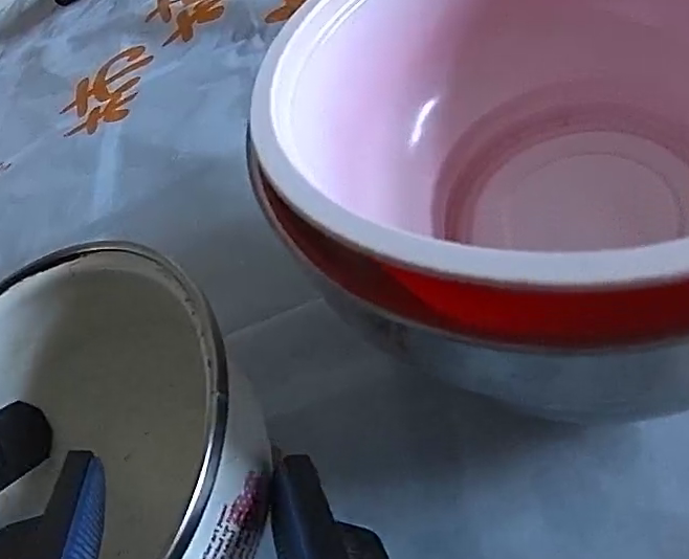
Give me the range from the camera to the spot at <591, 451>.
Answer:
12.1 cm.
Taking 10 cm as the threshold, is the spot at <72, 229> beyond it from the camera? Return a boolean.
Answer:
True
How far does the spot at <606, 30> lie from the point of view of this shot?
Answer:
13.6 cm.
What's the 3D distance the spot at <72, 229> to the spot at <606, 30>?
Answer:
21.3 cm.
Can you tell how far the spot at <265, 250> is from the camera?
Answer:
19.3 cm.
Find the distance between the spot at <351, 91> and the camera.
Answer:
13.0 cm.
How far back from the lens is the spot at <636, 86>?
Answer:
13.8 cm.
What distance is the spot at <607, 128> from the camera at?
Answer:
14.7 cm.
